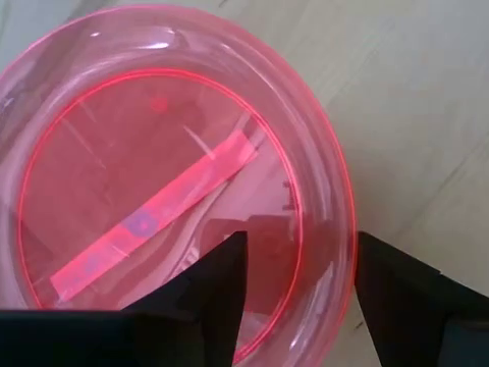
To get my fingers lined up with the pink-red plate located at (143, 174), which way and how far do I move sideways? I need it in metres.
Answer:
To line the gripper up with the pink-red plate located at (143, 174), it needs to move 0.060 m to the left.
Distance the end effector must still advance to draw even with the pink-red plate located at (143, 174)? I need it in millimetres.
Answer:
The fingertips would draw even with the pink-red plate located at (143, 174) after a forward move of 29 mm.
